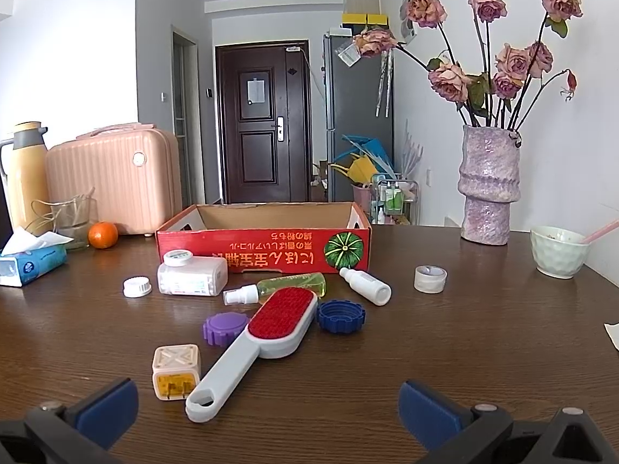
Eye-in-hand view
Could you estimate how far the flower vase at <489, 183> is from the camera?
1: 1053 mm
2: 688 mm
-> 2
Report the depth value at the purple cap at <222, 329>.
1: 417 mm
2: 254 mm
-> 1
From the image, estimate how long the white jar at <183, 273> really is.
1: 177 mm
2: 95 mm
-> 2
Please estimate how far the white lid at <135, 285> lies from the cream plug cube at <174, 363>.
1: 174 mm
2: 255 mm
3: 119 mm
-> 2
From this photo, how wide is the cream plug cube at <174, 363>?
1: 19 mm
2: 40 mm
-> 2
